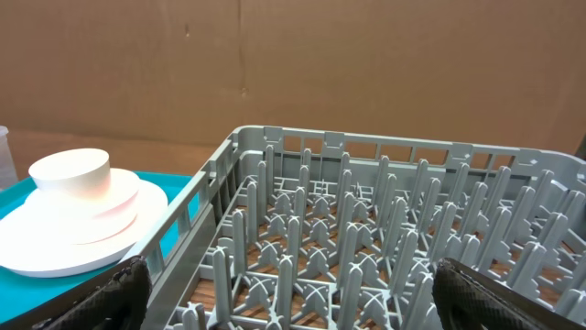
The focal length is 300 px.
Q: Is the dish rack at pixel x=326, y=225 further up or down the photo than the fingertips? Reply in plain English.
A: The dish rack at pixel x=326, y=225 is further up in the photo.
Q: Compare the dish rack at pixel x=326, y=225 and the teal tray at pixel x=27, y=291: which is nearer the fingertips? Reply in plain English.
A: Pretty sure it's the dish rack.
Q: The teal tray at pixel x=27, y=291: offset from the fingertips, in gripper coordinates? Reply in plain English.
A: Using the gripper's own axes, the move from the fingertips to the teal tray at pixel x=27, y=291 is 0.260 m to the left, 0.165 m down and 0.139 m forward.
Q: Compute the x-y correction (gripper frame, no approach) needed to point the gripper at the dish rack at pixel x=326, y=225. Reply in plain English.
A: It's 0.043 m to the right and 0.148 m down.
